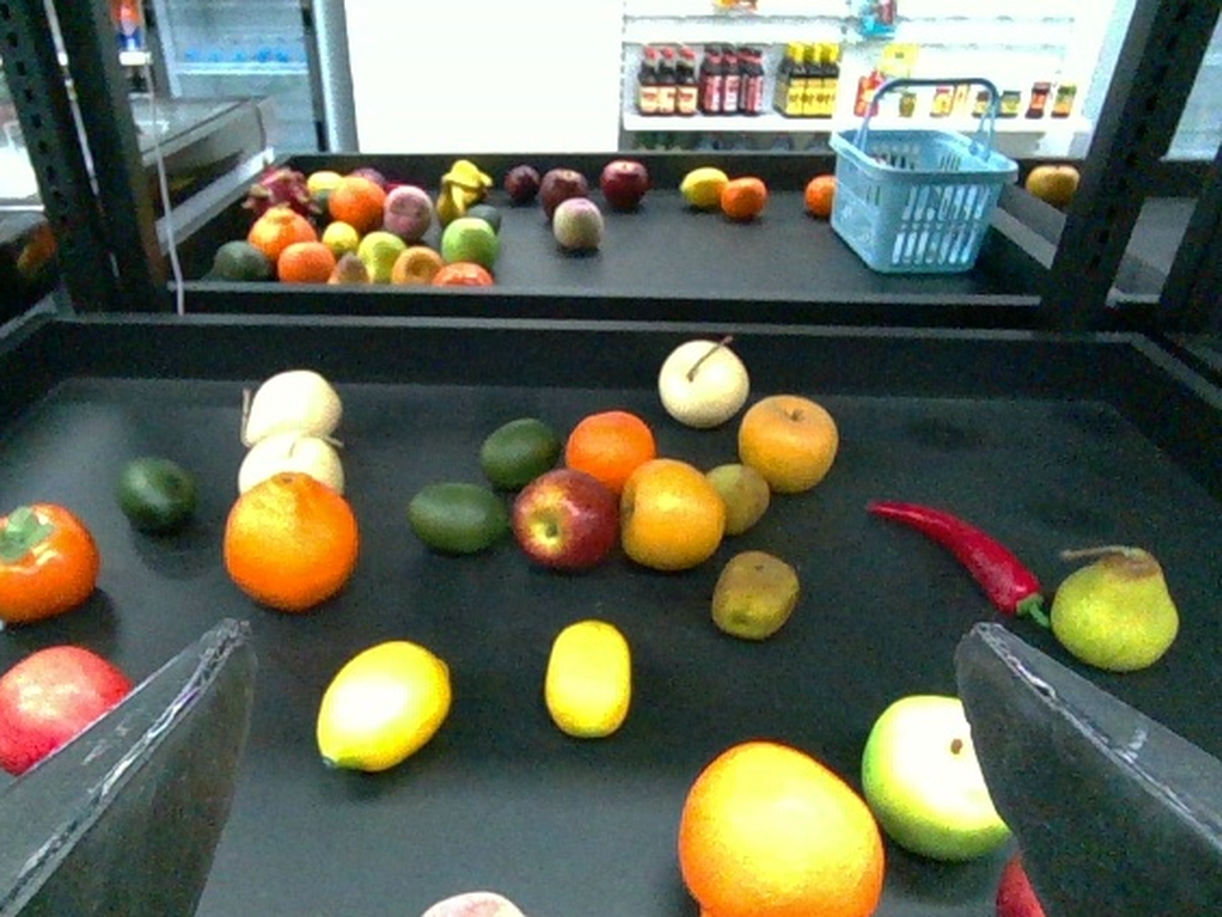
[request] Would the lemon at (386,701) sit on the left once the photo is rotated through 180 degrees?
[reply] no
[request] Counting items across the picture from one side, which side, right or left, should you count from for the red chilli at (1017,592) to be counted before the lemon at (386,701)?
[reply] right
